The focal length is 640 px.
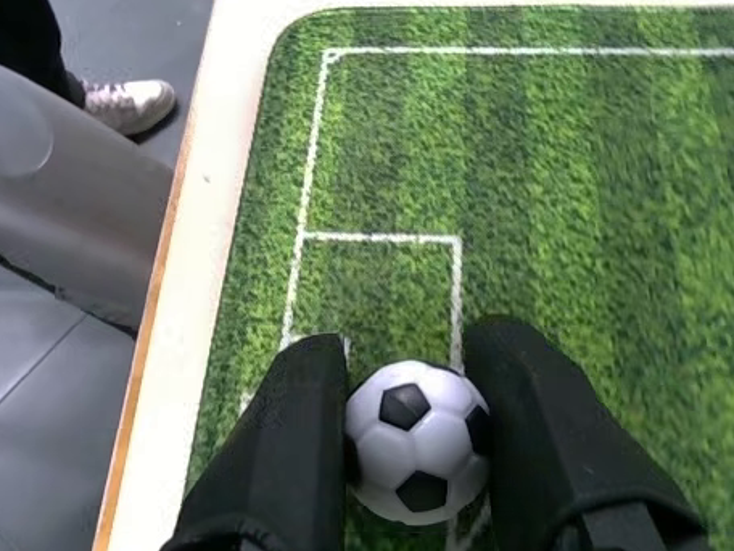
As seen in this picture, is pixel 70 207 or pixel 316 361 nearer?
pixel 316 361

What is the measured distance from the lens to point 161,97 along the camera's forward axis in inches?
39.17

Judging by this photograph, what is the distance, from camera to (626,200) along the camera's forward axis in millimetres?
112

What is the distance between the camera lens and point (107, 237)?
0.359 meters

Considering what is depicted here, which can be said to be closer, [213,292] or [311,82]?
[213,292]

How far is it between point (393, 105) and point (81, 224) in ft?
0.884

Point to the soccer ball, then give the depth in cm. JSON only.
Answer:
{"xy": [420, 442], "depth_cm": 7.6}

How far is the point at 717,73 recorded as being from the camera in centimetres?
12.4

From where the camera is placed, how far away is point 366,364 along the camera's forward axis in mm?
107

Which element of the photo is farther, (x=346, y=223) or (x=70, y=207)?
(x=70, y=207)

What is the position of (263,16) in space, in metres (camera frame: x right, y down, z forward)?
(-0.024, -0.059, 0.147)

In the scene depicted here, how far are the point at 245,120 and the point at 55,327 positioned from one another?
854 millimetres

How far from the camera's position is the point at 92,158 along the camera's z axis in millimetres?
348

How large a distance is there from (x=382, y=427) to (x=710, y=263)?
0.065 m

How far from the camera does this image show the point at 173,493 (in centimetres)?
10.1

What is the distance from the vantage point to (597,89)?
0.124 m

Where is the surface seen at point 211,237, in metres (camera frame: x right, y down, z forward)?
(-0.029, -0.007, 0.119)
